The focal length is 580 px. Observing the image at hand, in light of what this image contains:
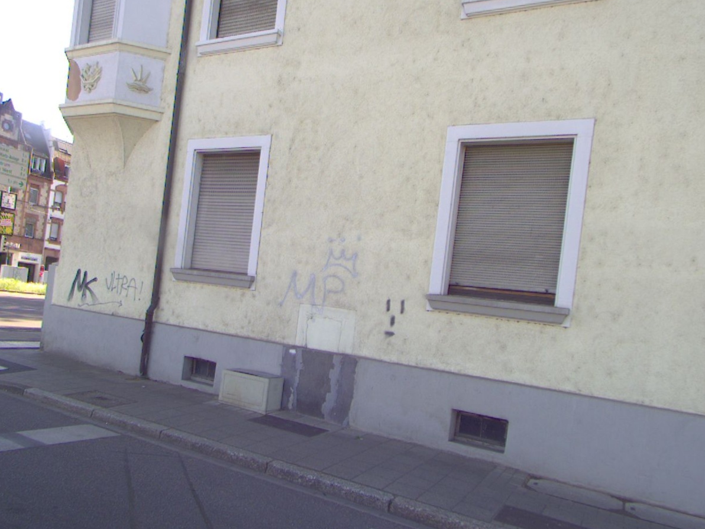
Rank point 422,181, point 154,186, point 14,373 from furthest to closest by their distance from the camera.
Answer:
1. point 154,186
2. point 14,373
3. point 422,181

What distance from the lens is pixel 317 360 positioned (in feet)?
24.3

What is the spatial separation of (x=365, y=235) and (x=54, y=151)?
69592mm

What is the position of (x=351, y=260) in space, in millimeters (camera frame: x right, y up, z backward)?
(-27, 47, -7464)

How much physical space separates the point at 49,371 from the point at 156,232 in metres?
2.62

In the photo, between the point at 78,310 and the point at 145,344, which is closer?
the point at 145,344

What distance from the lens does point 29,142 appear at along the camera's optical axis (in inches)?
2508

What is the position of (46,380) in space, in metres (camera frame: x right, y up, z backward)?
(-4.24, -1.54, -7.61)

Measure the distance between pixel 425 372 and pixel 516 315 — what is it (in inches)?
46.4

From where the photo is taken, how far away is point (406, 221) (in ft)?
23.6

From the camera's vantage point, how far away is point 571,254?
21.0ft

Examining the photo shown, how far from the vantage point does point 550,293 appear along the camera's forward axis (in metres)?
6.58

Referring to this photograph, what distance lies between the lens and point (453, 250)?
7053mm

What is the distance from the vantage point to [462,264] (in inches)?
277

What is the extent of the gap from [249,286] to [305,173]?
1657mm

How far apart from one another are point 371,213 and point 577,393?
9.94ft

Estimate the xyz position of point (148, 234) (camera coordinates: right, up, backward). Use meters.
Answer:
(-3.24, 0.46, -9.04)

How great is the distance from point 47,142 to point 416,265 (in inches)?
2781

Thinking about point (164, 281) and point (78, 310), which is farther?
point (78, 310)

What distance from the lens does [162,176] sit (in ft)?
29.6

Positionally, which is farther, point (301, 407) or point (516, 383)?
point (301, 407)

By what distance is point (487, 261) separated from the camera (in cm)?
691

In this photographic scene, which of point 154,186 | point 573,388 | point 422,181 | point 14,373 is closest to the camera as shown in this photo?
point 573,388
